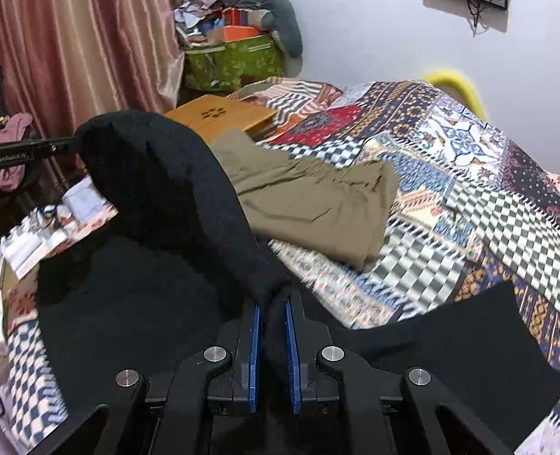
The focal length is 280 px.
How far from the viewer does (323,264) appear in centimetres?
29.1

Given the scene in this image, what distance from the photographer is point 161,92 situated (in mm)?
1445

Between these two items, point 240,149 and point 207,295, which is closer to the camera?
point 207,295

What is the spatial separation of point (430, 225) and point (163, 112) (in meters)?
1.647

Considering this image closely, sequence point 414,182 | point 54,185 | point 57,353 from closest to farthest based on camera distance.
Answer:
point 57,353
point 414,182
point 54,185

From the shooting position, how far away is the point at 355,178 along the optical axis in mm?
371

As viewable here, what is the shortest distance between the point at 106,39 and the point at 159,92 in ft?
1.629

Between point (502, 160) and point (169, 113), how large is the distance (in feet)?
3.077

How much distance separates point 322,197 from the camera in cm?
35.9

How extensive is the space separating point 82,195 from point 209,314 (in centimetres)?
74.3

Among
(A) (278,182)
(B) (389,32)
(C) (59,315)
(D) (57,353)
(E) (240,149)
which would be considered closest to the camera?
(D) (57,353)

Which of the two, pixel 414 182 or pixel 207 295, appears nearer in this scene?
pixel 207 295

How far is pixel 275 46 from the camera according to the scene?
1.438m

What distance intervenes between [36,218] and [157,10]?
1409 mm

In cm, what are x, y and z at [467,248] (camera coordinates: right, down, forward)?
(23.0, 2.4, 28.8)

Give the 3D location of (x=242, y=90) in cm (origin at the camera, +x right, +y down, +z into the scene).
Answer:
(-14.4, -54.8, 102.4)

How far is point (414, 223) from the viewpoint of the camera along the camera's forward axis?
0.327 metres

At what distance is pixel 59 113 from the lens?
1.059 meters

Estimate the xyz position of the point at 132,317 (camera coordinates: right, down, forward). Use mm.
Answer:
(-138, 84, 229)

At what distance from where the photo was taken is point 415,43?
1039mm

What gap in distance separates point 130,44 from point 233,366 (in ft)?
5.793

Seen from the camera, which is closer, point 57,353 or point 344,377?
point 344,377

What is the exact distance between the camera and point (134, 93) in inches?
53.22
